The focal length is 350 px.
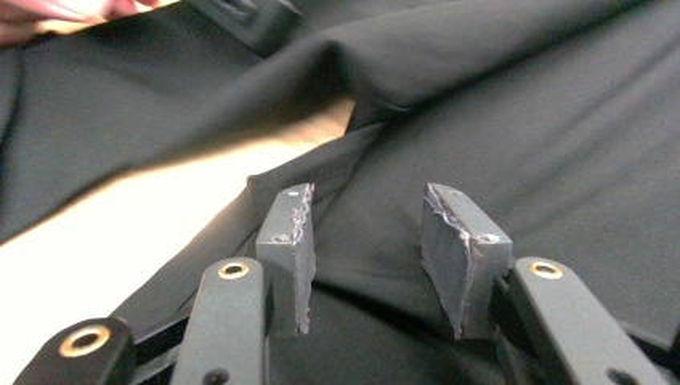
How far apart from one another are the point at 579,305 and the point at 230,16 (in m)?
0.153

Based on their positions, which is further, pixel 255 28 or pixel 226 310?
pixel 255 28

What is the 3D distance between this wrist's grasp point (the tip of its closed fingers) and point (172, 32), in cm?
16.4

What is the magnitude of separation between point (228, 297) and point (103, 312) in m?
0.089

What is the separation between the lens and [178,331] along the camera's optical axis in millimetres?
59

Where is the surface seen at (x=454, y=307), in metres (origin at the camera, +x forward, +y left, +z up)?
(0.074, -0.025, -0.025)

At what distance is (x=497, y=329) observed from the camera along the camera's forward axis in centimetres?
6.7

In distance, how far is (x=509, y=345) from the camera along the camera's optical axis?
6.2 centimetres

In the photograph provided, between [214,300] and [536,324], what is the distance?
5.2cm

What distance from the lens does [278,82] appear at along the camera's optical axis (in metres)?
0.169

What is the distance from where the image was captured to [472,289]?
0.225ft

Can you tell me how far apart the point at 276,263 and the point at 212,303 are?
0.053ft

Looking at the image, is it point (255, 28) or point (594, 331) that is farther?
point (255, 28)

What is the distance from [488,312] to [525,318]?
0.043 ft

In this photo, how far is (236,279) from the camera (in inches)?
2.48

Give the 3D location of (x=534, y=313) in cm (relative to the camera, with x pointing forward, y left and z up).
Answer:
(5.4, -3.1, -1.9)

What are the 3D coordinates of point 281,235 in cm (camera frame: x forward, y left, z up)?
(7.3, 1.2, -0.9)

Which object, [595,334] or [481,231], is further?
[481,231]

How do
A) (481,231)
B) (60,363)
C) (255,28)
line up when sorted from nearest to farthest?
(60,363) < (481,231) < (255,28)

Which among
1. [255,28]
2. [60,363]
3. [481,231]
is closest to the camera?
[60,363]

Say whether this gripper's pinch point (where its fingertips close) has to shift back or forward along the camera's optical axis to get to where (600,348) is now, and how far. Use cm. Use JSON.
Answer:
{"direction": "back", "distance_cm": 6.5}

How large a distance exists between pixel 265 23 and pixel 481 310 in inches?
5.38

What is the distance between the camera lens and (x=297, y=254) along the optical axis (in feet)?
0.236

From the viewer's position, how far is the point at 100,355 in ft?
0.159

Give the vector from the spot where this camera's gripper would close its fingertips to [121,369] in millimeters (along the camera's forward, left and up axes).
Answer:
(-63, 40, -19)

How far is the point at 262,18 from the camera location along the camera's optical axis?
0.146 m

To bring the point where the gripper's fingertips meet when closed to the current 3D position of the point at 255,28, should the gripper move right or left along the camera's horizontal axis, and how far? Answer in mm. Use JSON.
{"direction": "left", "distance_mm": 44}
